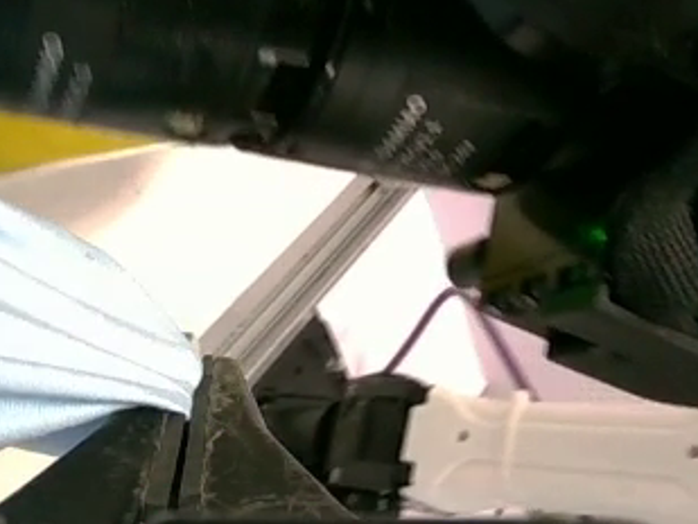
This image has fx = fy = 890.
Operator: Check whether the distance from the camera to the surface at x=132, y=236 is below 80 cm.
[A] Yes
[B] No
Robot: [A] Yes
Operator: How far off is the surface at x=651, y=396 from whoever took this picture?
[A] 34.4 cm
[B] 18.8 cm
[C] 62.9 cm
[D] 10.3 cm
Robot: [B] 18.8 cm
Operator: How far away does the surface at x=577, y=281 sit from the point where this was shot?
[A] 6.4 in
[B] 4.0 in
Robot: [A] 6.4 in
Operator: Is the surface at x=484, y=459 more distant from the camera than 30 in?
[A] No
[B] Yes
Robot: [A] No
